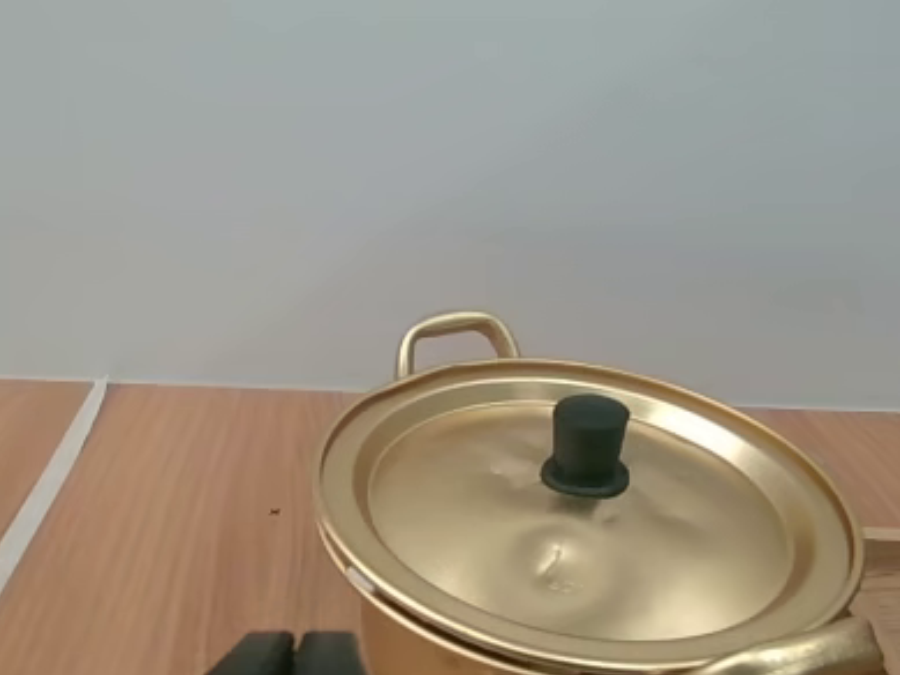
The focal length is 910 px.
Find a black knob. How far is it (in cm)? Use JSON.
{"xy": [588, 470], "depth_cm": 27.5}
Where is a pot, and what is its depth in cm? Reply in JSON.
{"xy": [593, 562], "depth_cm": 25.6}
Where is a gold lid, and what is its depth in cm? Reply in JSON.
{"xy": [727, 551], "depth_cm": 26.5}
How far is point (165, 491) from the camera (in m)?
0.407
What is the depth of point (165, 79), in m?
0.416
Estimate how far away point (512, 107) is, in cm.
42.2
